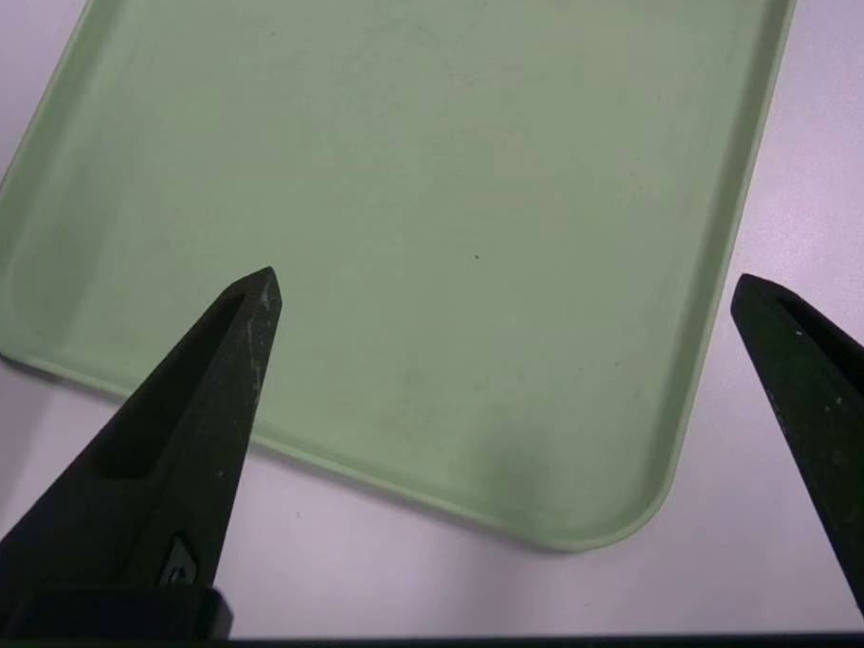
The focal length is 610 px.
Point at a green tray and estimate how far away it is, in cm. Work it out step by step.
Location: (448, 137)
Endpoints: (45, 96), (724, 270)
Span in the image = √((724 - 45)² + (270 - 96)²) = 701 px
Real span ≈ 27.3 cm
Distance from the camera = focal length · real span / span in the image = 610 · 27.3 / 701 = 23.8 cm
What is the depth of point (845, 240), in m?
0.225
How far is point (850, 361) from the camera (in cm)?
9.2
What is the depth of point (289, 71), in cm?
24.8
